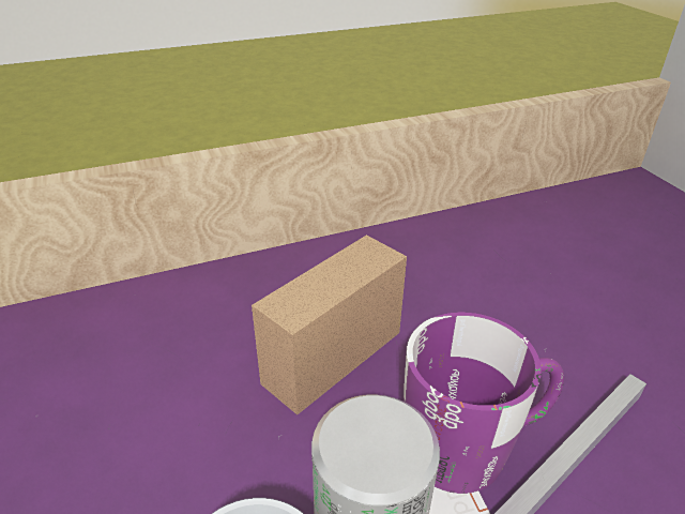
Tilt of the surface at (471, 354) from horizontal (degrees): 87 degrees
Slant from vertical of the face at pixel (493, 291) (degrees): 90 degrees
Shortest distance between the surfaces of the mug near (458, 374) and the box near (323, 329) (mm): 68 mm
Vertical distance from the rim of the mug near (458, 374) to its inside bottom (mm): 98 mm
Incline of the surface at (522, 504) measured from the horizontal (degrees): 0 degrees
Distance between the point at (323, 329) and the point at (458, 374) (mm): 115 mm
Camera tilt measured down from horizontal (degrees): 37 degrees
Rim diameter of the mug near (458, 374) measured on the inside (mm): 83 mm
